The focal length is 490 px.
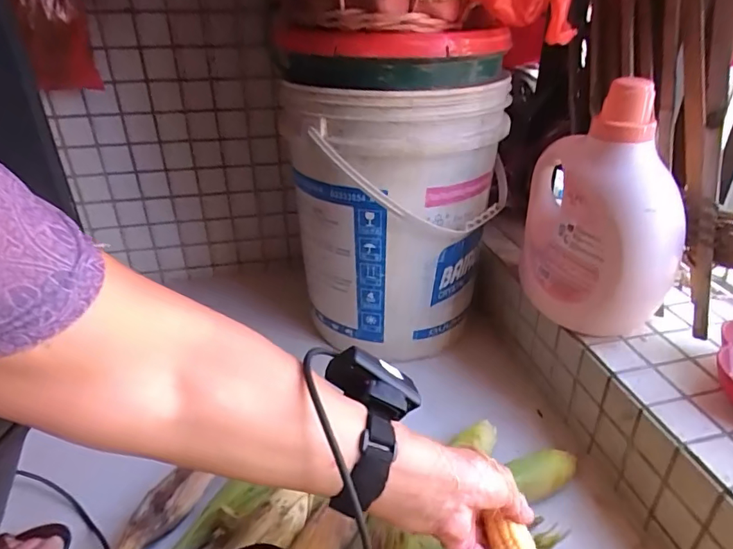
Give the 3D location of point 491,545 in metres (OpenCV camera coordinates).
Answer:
(0.098, 0.214, 0.383)

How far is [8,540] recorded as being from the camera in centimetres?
49.4

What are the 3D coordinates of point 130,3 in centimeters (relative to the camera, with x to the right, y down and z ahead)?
(-36.5, -42.0, 75.2)

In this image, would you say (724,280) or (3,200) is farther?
(724,280)

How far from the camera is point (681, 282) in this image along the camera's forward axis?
2.274 ft

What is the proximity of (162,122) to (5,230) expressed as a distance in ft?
2.414

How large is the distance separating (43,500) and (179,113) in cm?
60.8

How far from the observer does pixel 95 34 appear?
0.755 metres

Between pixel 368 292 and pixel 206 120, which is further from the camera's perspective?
pixel 206 120

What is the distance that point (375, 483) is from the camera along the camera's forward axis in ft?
1.017

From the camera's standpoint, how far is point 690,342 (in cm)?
57.3

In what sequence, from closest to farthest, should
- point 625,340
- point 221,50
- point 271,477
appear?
point 271,477, point 625,340, point 221,50

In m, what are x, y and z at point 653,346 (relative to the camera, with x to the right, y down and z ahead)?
(0.347, 0.087, 0.588)

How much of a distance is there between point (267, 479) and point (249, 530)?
0.199 metres

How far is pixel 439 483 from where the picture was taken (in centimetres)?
33.5

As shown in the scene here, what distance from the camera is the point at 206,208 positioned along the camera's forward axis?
936 millimetres

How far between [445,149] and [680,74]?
0.974 ft

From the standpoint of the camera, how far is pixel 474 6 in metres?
0.549

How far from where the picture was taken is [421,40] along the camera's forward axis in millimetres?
518

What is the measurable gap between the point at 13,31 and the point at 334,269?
1.678 feet

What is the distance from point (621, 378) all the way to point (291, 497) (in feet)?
1.223

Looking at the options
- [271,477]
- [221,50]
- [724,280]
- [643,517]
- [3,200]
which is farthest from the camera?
[221,50]

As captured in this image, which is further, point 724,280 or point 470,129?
point 724,280
